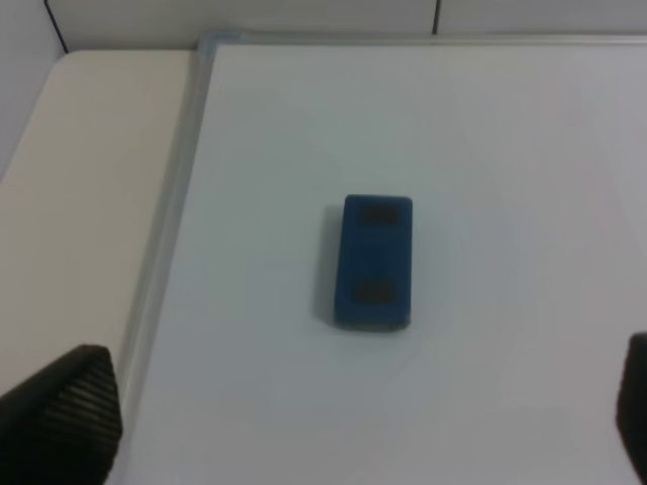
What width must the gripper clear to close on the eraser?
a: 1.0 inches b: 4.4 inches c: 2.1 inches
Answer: c
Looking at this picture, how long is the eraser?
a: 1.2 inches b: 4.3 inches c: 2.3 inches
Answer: b
